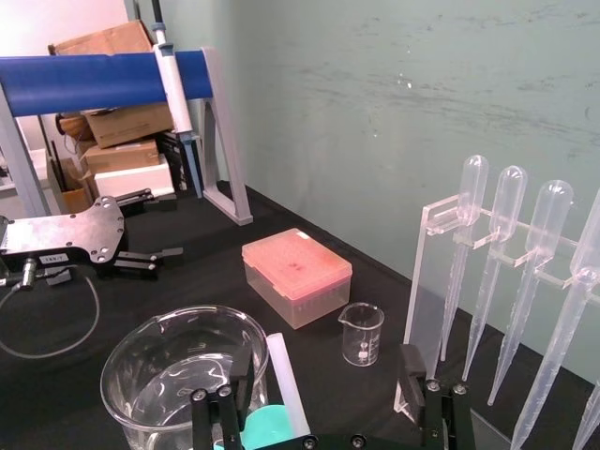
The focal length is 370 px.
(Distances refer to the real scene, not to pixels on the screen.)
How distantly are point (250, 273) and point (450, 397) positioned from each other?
0.338 m

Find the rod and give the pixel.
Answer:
(286,383)

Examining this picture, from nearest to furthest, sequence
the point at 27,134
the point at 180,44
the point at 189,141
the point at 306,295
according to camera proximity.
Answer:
1. the point at 306,295
2. the point at 189,141
3. the point at 180,44
4. the point at 27,134

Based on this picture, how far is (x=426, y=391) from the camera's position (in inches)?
5.87

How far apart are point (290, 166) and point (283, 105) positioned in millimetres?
184

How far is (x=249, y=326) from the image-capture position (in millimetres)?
247

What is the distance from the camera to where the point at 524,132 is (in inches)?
22.18

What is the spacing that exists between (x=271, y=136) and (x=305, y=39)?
0.347 metres

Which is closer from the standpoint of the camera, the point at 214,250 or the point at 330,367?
the point at 330,367

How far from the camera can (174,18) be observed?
5.138ft

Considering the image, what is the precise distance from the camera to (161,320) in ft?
0.825

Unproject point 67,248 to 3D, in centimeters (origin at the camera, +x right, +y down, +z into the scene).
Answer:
(-21.0, 1.6, 32.6)

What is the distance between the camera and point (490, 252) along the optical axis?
212mm

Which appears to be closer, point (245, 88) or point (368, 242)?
point (368, 242)

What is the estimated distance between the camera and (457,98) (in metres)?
0.636

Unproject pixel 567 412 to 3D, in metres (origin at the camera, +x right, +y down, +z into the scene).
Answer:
(0.221, 0.152, 0.306)

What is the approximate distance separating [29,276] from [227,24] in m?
1.160

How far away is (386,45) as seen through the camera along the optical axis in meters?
0.723
